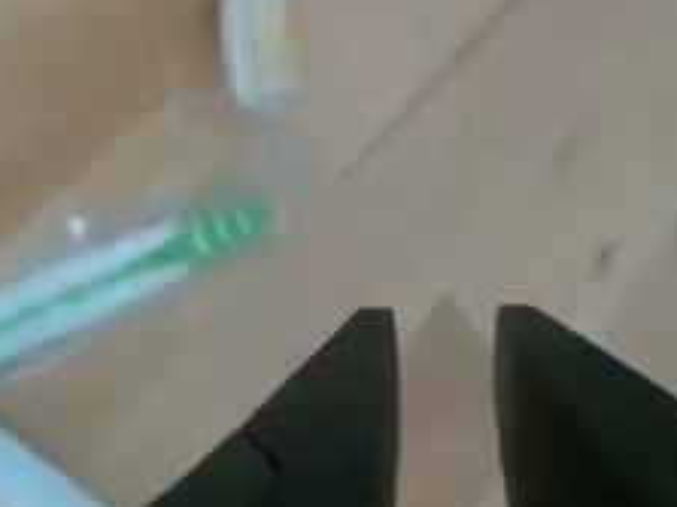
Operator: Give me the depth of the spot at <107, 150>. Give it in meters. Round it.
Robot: 0.22 meters
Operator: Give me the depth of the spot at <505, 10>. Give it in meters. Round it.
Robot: 0.28 meters
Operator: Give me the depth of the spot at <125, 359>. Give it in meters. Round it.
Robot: 0.22 meters
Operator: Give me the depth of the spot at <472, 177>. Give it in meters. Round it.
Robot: 0.27 meters
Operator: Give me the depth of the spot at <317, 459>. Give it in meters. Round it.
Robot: 0.07 meters
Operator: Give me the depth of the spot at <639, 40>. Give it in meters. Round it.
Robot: 0.31 meters
